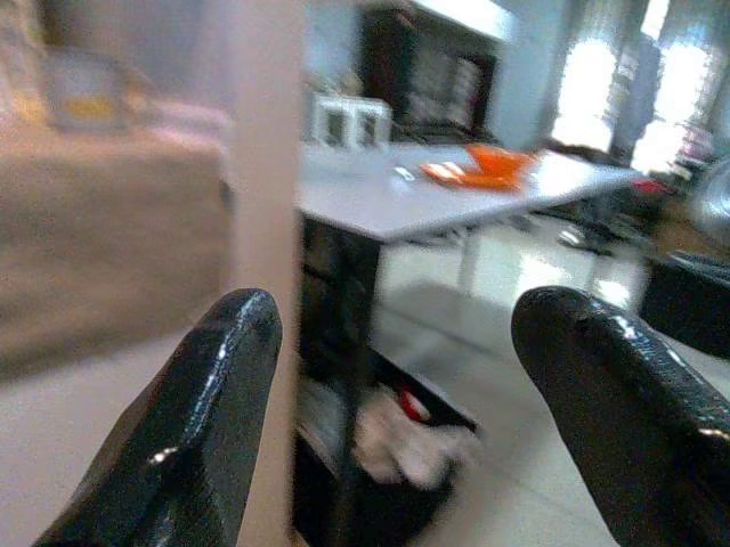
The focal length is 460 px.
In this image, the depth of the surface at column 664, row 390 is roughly 62 mm.
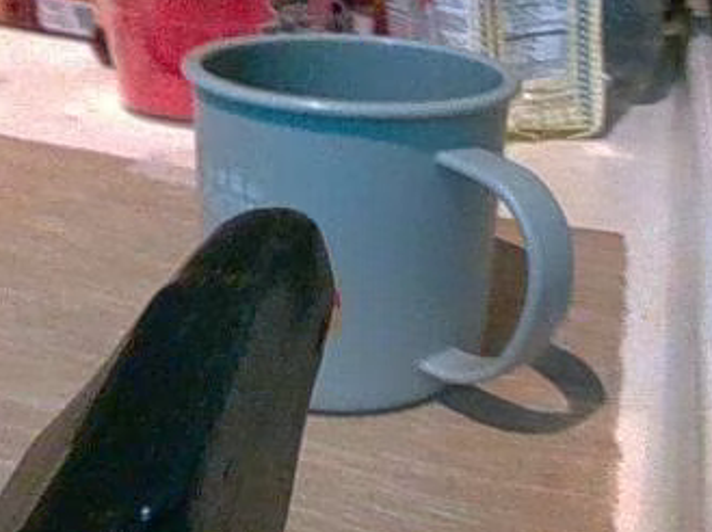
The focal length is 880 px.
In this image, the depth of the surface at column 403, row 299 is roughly 206 mm.
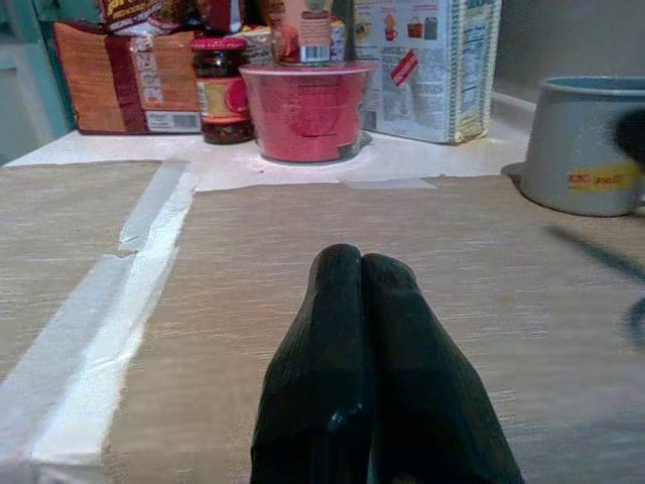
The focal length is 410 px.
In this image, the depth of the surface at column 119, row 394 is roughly 147 mm.
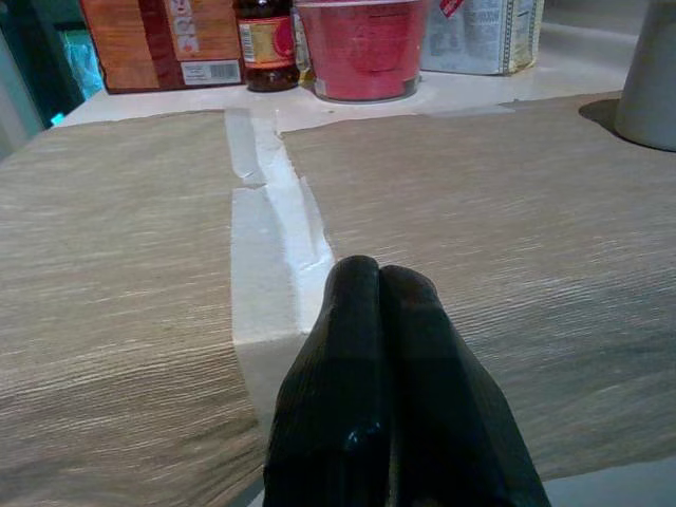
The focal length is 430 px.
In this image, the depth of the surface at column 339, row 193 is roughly 241 mm.
